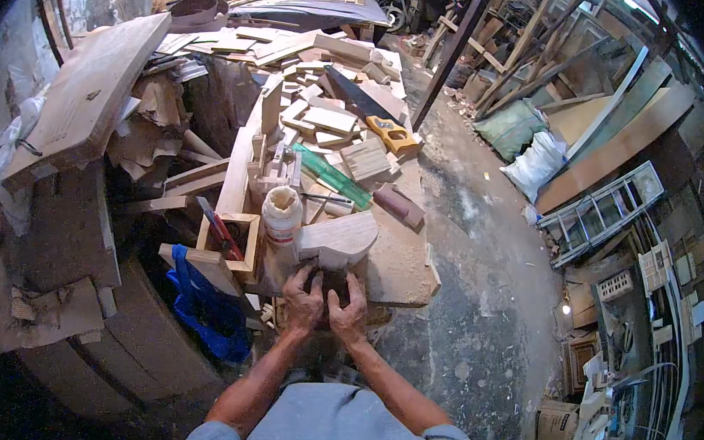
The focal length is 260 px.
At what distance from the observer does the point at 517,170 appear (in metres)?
2.11

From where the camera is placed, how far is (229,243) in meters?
0.46

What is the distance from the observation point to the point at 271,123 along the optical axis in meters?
0.62

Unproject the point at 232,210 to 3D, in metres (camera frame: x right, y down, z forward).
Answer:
(-0.237, -0.021, 0.486)

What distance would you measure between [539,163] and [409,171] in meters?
1.98

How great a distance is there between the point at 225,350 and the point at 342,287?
353 millimetres

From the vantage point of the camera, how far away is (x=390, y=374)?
0.40 metres

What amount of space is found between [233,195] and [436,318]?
1429mm

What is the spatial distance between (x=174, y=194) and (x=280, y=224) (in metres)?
0.48

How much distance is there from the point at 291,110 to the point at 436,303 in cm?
140.1

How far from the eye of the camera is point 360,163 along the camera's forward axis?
66.6cm

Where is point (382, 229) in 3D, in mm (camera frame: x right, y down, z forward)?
(74, 22, 639)

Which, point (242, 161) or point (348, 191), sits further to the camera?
point (348, 191)

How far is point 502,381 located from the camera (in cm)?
136.0

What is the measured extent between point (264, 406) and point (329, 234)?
1.082 ft

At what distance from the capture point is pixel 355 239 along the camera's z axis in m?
0.50

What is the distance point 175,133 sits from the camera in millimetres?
712

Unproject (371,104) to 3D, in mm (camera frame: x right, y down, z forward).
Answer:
(64, -372, 789)

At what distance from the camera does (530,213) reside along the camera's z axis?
2105 millimetres
